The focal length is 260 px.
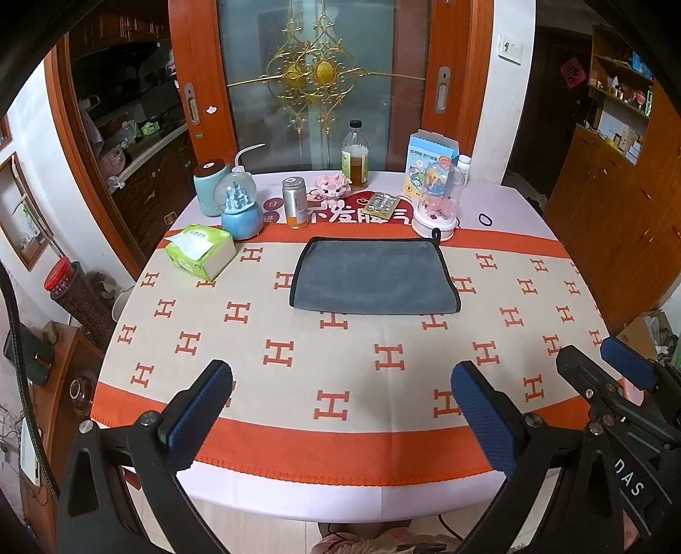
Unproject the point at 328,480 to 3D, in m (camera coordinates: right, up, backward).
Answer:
(-0.013, -0.251, -0.278)

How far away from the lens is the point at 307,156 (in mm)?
818

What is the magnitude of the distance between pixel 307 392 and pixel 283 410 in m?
0.043

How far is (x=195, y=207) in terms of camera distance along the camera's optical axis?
2.253 ft

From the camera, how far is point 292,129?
731 millimetres

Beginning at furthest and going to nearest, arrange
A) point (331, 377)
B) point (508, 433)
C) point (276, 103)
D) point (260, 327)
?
point (276, 103) > point (260, 327) > point (331, 377) > point (508, 433)

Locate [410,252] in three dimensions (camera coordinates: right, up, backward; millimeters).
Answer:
(147, 75, -523)

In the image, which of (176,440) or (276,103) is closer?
(176,440)

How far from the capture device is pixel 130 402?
321 millimetres

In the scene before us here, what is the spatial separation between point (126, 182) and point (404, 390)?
5.310ft

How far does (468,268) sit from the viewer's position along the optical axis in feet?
1.680

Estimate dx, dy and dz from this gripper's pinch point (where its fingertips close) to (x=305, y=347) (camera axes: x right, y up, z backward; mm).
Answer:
(-53, -57, -275)

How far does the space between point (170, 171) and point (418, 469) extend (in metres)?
2.034

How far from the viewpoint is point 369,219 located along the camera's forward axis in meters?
0.616

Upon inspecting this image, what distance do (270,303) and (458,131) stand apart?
75.9 centimetres

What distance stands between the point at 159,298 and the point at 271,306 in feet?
0.869

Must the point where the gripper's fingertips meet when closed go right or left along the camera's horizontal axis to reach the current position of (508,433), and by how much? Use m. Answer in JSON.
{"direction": "right", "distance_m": 0.055}

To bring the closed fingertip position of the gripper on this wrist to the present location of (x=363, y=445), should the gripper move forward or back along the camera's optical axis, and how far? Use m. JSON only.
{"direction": "forward", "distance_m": 0.178}

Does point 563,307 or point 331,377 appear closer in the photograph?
point 331,377

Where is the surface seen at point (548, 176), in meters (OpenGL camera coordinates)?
(2.347, 1.256, -2.028)

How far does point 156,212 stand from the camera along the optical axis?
4.420 feet

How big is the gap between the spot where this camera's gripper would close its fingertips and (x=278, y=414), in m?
0.266

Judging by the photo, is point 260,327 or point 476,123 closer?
point 260,327

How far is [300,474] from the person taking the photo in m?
0.282

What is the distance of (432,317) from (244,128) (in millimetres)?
791

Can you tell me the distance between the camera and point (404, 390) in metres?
0.358

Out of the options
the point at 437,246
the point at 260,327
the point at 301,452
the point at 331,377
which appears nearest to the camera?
the point at 301,452
